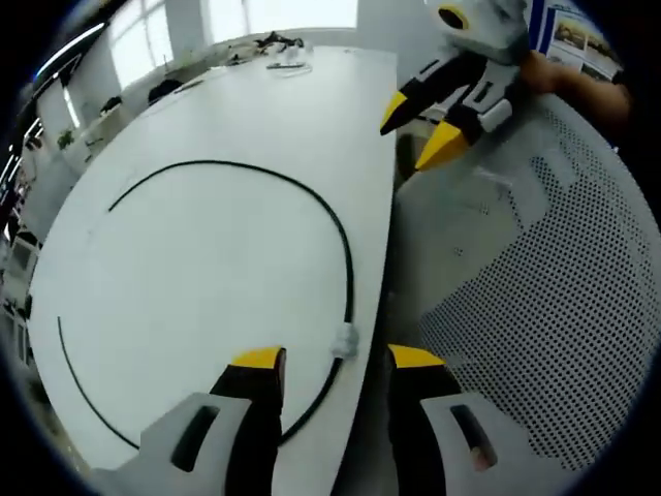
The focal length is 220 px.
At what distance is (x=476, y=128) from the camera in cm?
11.7

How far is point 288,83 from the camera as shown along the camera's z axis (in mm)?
541

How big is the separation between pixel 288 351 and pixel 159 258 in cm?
21.6

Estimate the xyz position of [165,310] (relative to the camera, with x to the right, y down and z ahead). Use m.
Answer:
(-0.198, 0.071, 0.195)

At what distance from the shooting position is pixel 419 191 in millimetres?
241

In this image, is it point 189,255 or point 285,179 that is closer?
point 189,255

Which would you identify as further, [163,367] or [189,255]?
[189,255]

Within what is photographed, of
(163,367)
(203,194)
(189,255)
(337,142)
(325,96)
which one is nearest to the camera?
(163,367)

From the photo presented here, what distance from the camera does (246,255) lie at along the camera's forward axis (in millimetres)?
234

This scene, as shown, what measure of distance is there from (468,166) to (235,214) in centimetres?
27.6

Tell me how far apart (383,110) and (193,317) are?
54.1 cm

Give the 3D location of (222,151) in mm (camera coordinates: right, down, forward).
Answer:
(-207, -183, 340)

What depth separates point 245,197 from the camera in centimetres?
27.9

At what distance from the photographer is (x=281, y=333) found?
194 millimetres

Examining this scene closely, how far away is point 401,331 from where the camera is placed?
0.675 ft

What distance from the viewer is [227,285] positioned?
0.21 meters

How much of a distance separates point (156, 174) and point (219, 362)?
1.298 feet
